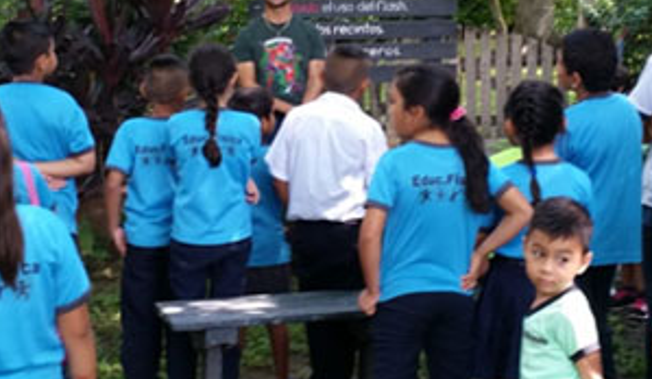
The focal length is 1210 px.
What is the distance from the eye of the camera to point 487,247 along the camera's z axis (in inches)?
169

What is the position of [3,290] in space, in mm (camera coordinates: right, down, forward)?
(-782, 245, 2950)

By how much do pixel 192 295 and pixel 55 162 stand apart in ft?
2.71

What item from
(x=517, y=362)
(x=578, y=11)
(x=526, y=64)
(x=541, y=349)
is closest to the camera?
(x=541, y=349)

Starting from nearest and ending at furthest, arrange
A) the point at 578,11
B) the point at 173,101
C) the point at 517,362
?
1. the point at 517,362
2. the point at 173,101
3. the point at 578,11

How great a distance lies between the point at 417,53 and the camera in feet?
33.0

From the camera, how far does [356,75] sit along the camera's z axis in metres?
4.88

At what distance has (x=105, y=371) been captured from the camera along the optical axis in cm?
632

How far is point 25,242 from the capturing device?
2980 millimetres

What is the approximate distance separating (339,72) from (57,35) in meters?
3.55

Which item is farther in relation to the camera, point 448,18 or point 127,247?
point 448,18

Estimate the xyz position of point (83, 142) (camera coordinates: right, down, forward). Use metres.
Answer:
(-1.00, -0.19, 5.00)

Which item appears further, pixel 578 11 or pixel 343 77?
pixel 578 11

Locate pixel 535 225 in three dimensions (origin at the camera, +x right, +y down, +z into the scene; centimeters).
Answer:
(65, 11, 375)

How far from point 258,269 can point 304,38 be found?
1.53 m

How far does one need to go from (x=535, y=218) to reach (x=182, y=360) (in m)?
2.01

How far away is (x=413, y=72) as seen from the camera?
13.4ft

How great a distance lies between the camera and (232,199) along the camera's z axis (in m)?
5.13

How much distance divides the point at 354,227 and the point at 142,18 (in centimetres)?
355

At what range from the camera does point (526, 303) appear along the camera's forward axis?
4512mm

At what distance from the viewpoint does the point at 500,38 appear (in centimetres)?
1249

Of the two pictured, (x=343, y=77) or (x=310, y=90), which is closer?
(x=343, y=77)

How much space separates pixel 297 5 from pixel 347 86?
4.73 meters
